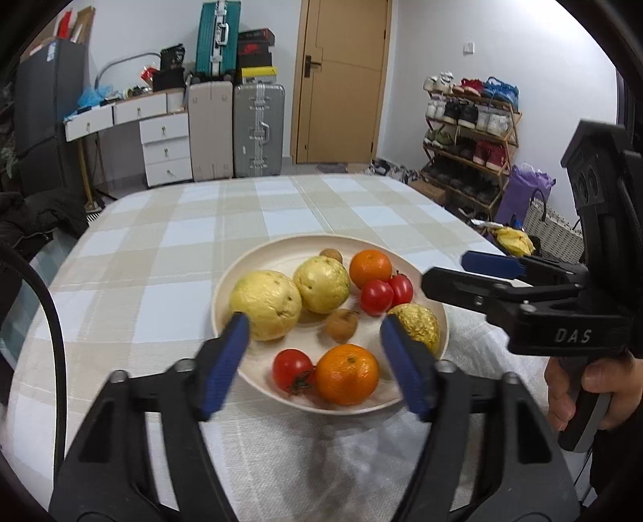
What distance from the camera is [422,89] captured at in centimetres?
182.0

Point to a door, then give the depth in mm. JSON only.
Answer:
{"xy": [342, 80], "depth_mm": 2025}

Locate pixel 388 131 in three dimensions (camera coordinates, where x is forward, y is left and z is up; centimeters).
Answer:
(246.7, -81.5, 137.9)

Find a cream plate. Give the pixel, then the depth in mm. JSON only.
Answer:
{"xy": [257, 261], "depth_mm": 273}

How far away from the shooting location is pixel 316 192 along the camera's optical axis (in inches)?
20.73

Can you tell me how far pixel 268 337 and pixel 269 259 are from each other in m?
0.117

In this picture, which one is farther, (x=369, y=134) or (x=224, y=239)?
(x=369, y=134)

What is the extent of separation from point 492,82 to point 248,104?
175.5cm

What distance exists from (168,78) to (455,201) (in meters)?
2.380

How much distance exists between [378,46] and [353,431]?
295.3cm

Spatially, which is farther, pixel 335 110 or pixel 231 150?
pixel 335 110

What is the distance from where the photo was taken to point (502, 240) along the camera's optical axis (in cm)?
76.5

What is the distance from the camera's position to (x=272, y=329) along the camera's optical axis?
18.0cm

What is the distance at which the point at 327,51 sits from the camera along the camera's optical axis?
179.5 cm

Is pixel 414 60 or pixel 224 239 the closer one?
pixel 224 239

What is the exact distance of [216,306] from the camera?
200mm

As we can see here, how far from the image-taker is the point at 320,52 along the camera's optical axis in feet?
5.874

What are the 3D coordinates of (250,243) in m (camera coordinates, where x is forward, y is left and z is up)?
(0.344, 0.092, 0.014)

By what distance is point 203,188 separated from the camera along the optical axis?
1.689ft

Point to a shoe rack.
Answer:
[470,133]
